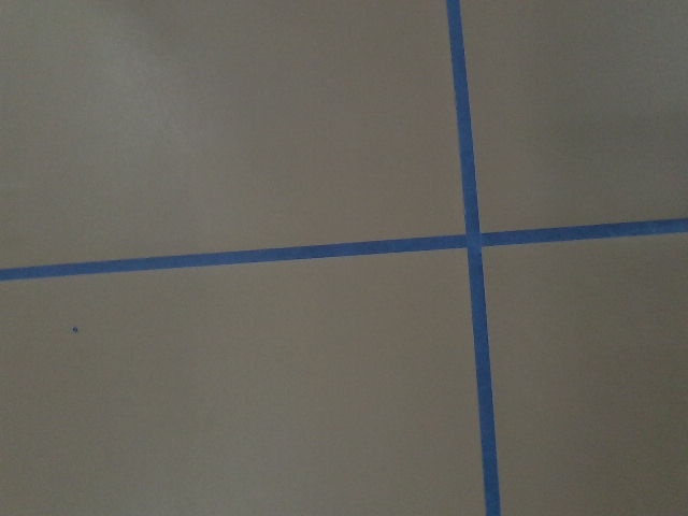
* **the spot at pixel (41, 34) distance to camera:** 42 centimeters
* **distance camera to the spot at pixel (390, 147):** 37 centimeters
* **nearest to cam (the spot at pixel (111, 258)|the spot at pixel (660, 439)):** The spot at pixel (660, 439)
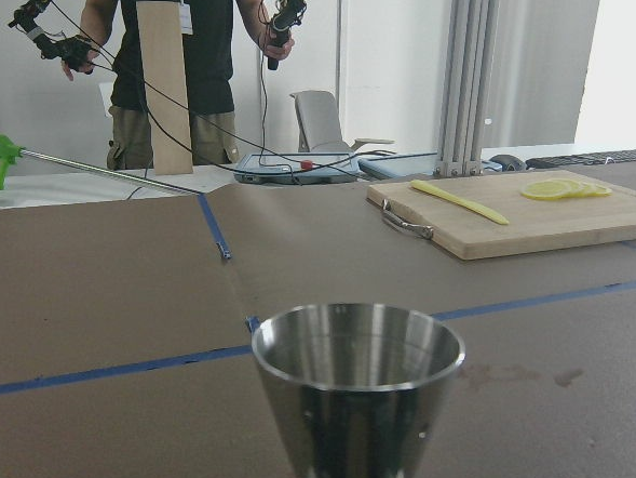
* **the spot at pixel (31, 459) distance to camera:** 24 centimeters
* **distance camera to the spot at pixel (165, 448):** 25 centimeters
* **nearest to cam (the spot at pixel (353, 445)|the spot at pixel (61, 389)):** The spot at pixel (353, 445)
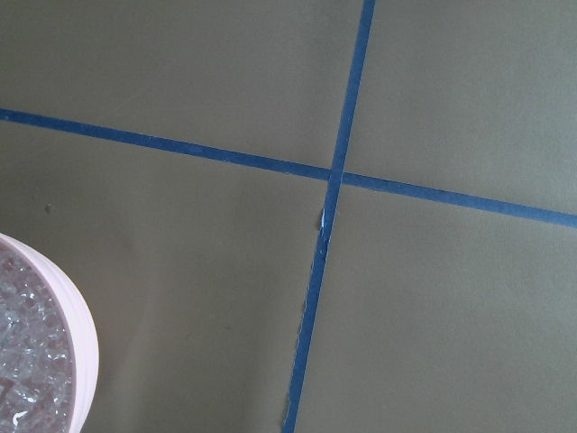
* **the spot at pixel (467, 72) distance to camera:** 36 centimeters
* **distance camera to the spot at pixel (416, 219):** 35 centimeters
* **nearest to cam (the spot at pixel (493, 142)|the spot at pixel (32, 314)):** The spot at pixel (32, 314)
